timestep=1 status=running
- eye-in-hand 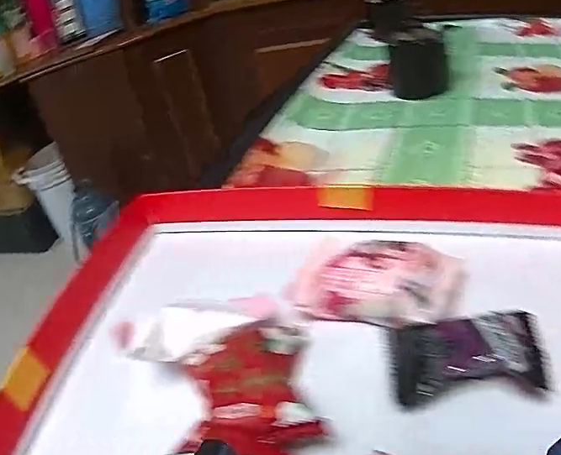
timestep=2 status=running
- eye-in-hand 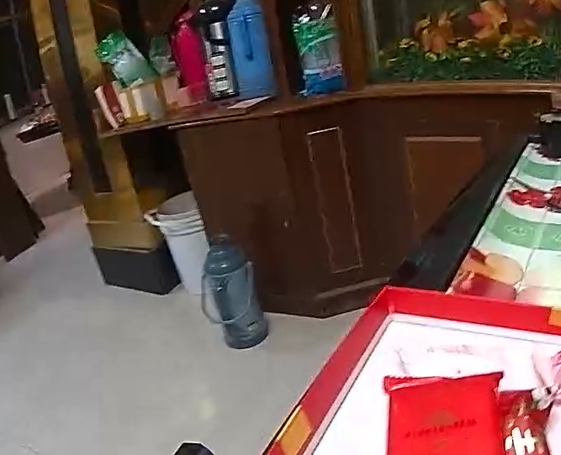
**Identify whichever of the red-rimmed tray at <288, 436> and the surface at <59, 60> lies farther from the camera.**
surface at <59, 60>

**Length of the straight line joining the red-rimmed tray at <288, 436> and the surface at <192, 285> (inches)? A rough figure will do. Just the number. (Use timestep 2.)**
76

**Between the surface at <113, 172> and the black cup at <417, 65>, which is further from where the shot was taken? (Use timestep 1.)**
surface at <113, 172>

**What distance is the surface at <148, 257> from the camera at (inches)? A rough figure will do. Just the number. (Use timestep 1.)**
12

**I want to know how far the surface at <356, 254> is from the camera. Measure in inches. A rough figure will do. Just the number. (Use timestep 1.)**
9

